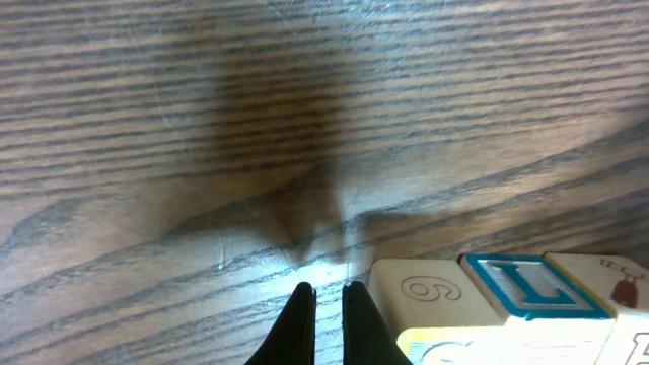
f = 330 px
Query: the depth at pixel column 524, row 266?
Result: 10.7 cm
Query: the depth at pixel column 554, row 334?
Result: 8.6 cm
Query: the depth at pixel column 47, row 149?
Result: 8.7 cm
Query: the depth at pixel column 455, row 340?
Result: 8.4 cm
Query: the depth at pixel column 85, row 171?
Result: 9.0 cm
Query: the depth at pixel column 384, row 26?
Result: 8.3 cm
